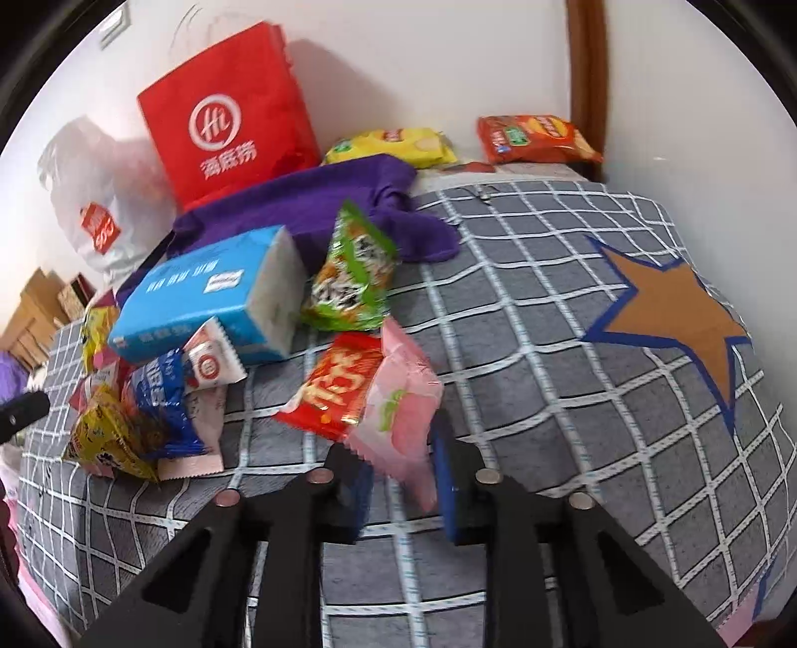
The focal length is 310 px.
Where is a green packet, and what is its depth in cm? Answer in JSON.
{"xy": [354, 279], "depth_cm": 17.4}
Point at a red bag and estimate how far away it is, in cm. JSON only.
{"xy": [224, 115], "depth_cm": 27.5}
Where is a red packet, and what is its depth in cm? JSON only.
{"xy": [339, 384], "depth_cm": 14.3}
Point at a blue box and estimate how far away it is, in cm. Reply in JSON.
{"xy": [209, 304], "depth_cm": 14.9}
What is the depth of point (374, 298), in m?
0.178
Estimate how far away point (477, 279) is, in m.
0.206
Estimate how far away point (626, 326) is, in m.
0.160
